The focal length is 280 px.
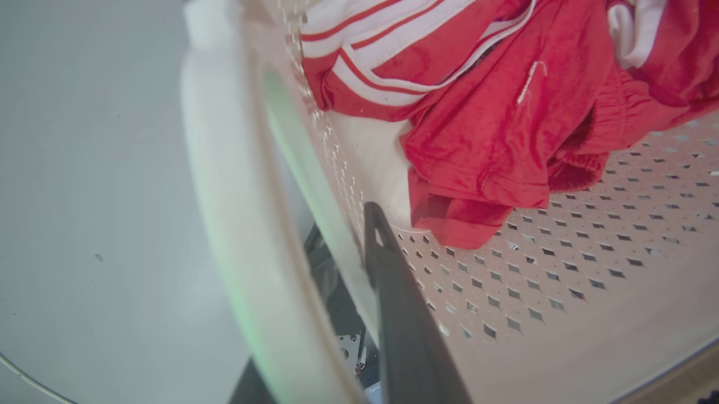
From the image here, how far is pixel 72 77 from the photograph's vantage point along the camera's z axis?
34.7 centimetres

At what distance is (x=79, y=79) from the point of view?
34.8cm
